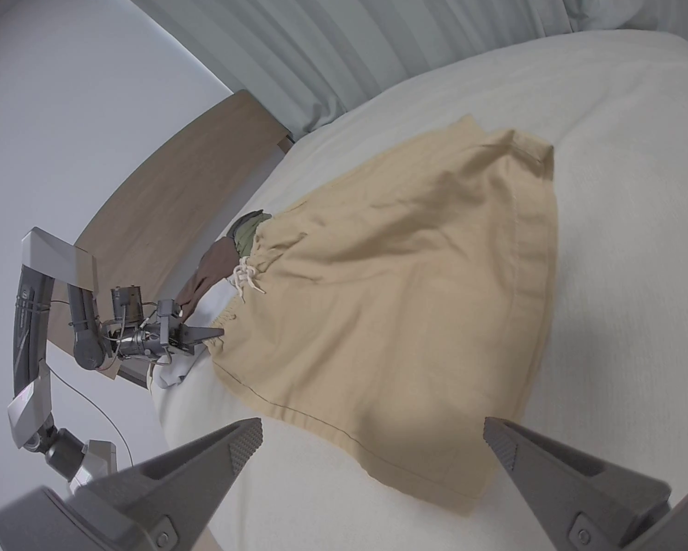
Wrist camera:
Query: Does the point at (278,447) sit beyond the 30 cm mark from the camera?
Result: No
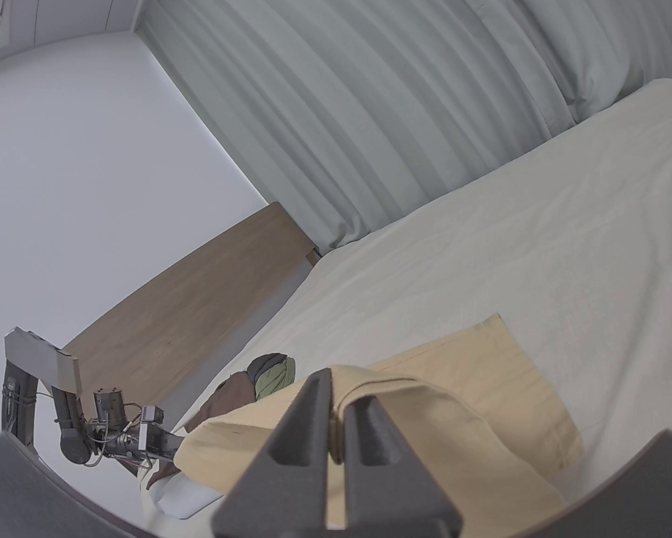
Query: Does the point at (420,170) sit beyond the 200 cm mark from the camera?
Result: No
